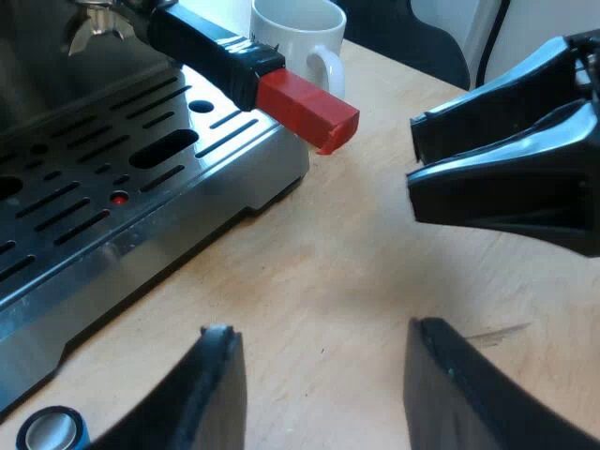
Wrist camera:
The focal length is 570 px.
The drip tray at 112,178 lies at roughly 34.7 cm from the camera.
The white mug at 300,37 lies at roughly 45.5 cm from the camera.
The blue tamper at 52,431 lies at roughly 21.7 cm from the camera.
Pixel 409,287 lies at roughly 39.8 cm from the camera.
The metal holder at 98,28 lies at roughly 32.8 cm from the camera.
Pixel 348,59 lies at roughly 64.2 cm from the camera.
